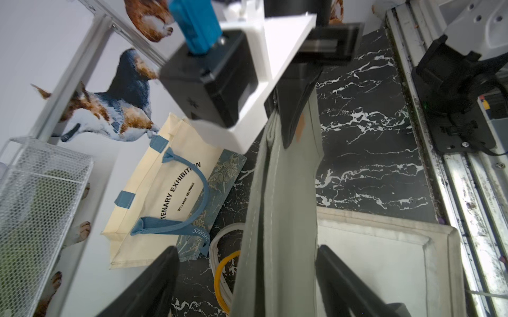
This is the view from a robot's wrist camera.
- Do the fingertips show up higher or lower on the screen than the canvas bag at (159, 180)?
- In the shot, the fingertips appear lower than the canvas bag at (159, 180).
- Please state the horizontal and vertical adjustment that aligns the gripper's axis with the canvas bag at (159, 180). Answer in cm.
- Move 20.4 cm to the left and 14.5 cm down.
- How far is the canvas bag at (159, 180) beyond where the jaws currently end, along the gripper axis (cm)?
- Roughly 27.8 cm ahead of the tips.
